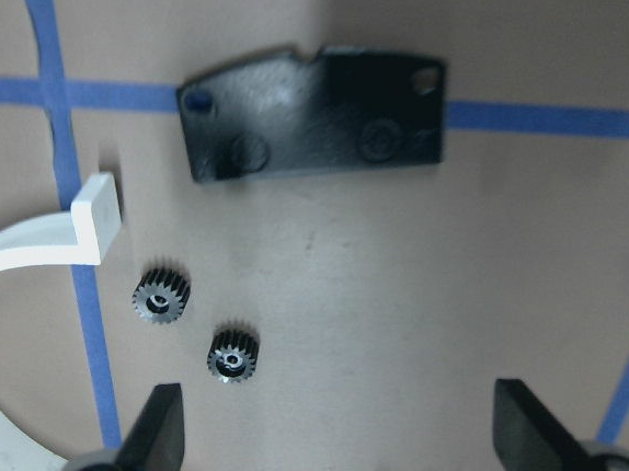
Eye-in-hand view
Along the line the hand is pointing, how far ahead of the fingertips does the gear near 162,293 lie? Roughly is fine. Approx. 0.07 m.
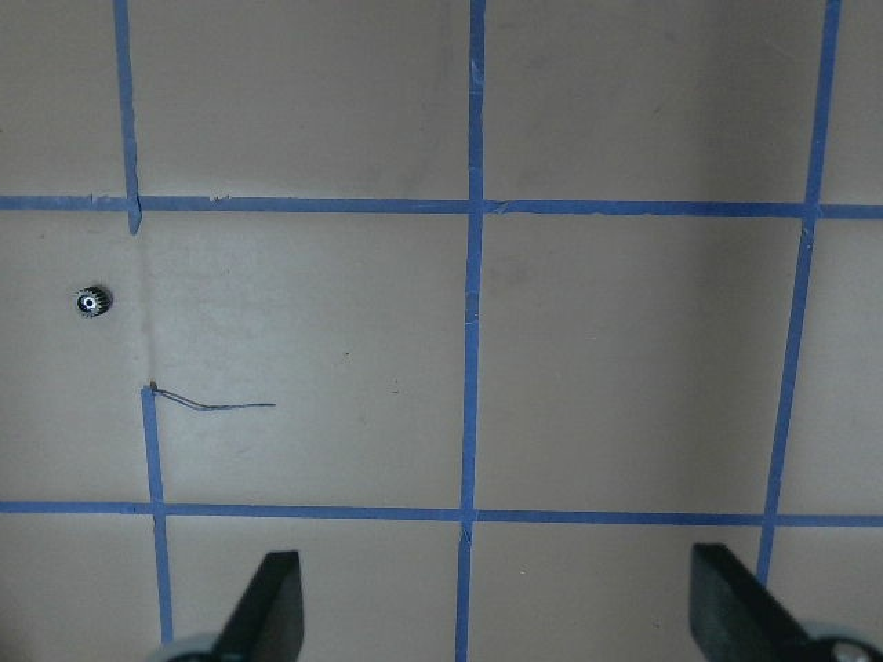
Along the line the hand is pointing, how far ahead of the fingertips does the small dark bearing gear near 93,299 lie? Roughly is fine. Approx. 0.32 m.
